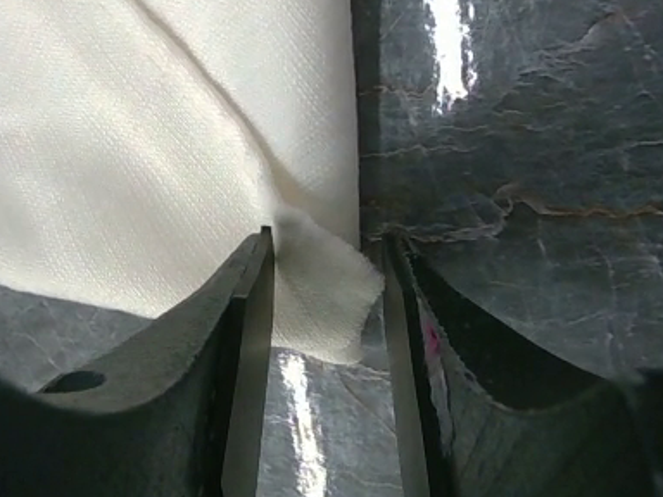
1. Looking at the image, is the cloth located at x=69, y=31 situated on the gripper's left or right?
left
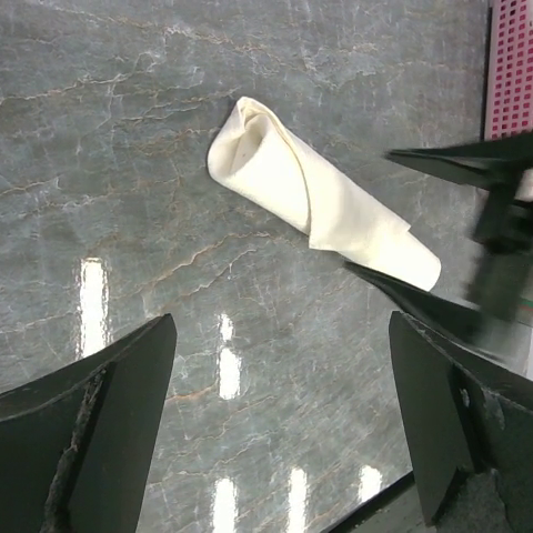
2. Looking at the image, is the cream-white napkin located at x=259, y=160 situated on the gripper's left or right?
left
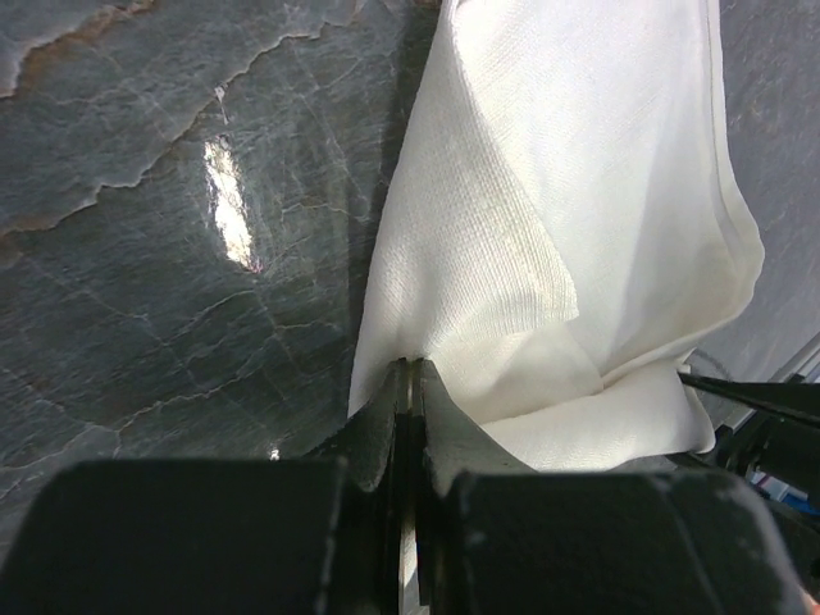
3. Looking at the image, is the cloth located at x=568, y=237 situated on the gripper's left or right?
right
